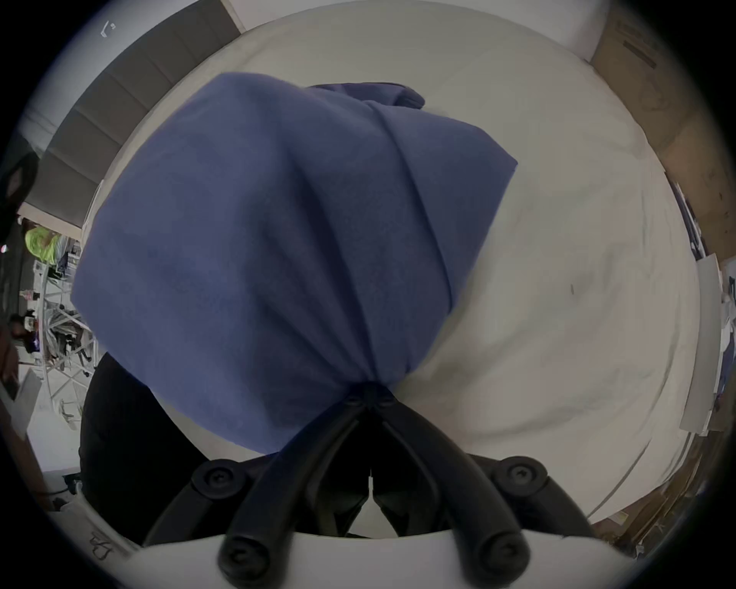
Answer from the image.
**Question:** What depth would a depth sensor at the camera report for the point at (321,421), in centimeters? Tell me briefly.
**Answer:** The camera is 7.3 centimetres from the point at (321,421).

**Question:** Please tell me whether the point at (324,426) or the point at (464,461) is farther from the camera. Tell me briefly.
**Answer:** The point at (324,426) sits farther back.

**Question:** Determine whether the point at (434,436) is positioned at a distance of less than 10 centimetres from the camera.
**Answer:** Yep

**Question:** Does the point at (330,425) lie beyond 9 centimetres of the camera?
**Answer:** Nope

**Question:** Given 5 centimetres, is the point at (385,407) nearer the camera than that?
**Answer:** Nope

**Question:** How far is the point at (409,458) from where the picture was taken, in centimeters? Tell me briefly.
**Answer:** Its depth is about 5.6 centimetres.

